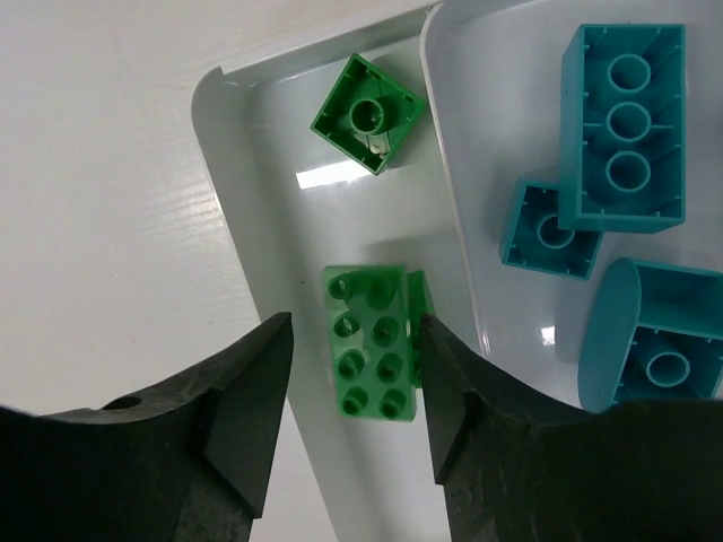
Trimming one side off the image so that the tray at [490, 53] stays in, which side goes, the left or right?
Left
Which side, right or left, should the arm veer to avoid clipping the tray at [490, 53]?
Left
